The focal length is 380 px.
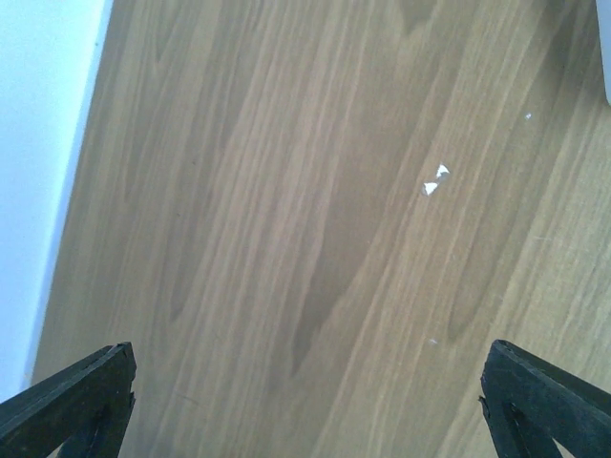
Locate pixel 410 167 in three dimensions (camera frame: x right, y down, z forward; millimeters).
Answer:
(54, -33, 191)

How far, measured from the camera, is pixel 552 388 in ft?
0.222

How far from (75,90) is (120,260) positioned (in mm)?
144

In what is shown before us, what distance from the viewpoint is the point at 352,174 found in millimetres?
203

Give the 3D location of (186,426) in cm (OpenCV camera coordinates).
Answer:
(-7.7, 12.7, 24.3)

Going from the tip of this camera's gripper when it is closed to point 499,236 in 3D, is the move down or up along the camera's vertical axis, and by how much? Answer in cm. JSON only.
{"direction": "up", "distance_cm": 3.3}

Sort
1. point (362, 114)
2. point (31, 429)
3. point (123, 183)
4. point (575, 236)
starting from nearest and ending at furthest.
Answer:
1. point (31, 429)
2. point (575, 236)
3. point (362, 114)
4. point (123, 183)

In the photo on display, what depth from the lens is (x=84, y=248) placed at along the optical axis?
0.933ft

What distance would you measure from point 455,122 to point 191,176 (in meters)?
0.162

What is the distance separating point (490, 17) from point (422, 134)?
0.202 ft

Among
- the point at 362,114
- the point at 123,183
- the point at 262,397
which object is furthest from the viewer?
the point at 123,183

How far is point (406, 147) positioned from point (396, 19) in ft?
0.224

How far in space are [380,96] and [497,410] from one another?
0.158 meters

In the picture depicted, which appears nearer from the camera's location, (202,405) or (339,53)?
(339,53)

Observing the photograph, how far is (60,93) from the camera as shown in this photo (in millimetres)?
290

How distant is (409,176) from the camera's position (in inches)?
7.52

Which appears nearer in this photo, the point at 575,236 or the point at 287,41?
the point at 575,236

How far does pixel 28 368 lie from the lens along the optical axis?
0.316m

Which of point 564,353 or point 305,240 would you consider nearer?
point 564,353

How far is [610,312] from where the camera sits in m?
0.157

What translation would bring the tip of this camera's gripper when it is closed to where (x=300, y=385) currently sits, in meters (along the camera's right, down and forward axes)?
(-0.003, 0.053, 0.117)

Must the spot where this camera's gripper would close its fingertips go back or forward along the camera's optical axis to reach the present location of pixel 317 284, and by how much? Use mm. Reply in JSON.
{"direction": "forward", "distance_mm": 114}

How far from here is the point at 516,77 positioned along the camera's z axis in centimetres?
17.2

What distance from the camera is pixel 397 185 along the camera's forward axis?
0.193 m

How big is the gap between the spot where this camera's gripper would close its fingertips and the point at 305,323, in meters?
0.118

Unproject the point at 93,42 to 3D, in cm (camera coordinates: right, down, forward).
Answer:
(-16.4, -14.8, 28.7)

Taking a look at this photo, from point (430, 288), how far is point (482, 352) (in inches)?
1.48
